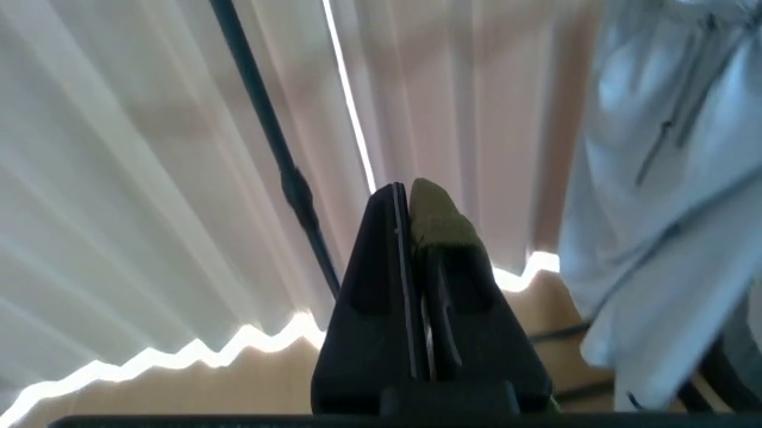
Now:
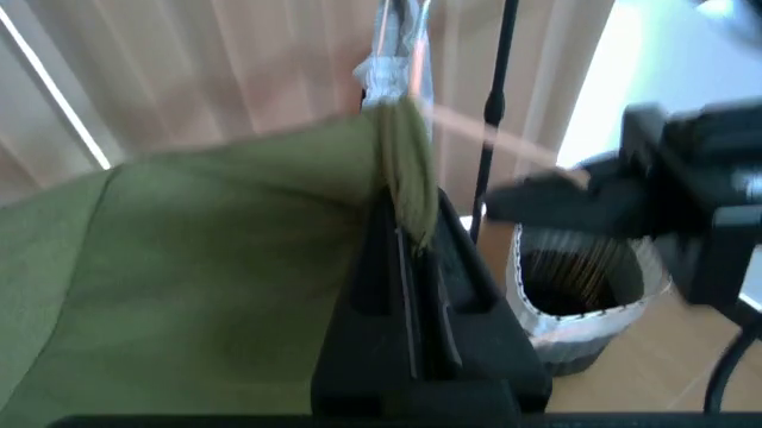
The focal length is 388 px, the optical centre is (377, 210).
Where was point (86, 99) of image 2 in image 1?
[353, 29]
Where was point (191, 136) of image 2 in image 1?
[426, 77]
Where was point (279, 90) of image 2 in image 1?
[520, 37]
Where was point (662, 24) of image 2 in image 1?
out of view
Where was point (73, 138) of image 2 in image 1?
[333, 67]
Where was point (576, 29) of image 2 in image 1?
out of view
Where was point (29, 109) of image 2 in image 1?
[309, 37]
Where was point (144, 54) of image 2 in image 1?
out of view
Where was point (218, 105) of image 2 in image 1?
[459, 47]
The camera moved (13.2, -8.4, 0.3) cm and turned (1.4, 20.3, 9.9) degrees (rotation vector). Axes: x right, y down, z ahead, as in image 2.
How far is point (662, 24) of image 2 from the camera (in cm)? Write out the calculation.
Match in image 1: out of view, so can't triangulate
Estimated depth ≈ 95.7 cm
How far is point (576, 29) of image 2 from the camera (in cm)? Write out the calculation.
Match in image 1: out of view, so can't triangulate
Estimated depth ≈ 95.8 cm
